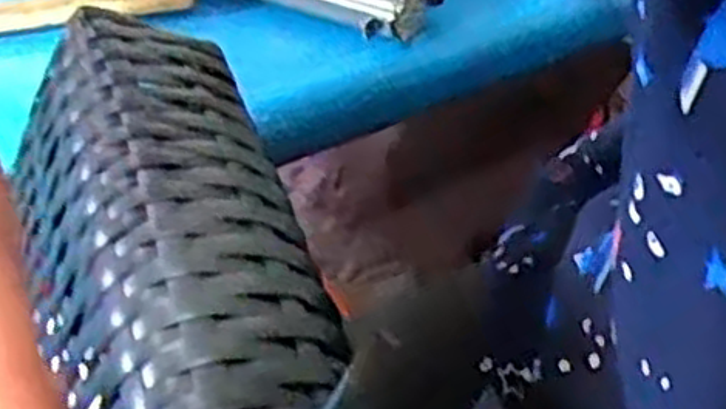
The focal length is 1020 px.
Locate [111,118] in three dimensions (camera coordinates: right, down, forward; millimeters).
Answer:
(-86, -30, 371)

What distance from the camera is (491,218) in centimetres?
95.2

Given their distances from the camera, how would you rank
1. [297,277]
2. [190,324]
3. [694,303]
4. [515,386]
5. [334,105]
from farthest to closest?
[334,105] > [515,386] > [297,277] > [190,324] > [694,303]

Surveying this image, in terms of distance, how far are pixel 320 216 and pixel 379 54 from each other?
461 millimetres

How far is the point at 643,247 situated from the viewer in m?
0.20

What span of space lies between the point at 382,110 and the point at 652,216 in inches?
15.95

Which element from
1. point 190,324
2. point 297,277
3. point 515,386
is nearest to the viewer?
point 190,324

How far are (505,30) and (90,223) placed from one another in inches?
13.71

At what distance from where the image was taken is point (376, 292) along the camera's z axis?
0.99m

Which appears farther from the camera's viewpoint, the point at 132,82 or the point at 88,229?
the point at 132,82

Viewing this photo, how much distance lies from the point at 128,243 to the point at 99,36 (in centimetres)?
12.1

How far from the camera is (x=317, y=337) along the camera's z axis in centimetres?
30.3

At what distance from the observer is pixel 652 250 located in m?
0.20

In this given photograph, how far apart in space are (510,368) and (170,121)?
0.488 ft

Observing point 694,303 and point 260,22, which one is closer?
point 694,303

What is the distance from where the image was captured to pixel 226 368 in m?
0.28

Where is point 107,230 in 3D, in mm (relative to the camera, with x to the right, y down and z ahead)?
(-78, 8, 332)

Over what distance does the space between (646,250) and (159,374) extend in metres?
0.14

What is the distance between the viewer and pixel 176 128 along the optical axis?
0.37 m

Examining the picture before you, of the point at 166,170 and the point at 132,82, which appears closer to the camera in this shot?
the point at 166,170

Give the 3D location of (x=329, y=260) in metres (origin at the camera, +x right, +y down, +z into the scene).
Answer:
(-0.031, 0.055, 1.036)

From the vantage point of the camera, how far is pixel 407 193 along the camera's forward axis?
3.459 ft

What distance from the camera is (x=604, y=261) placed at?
1.117 feet
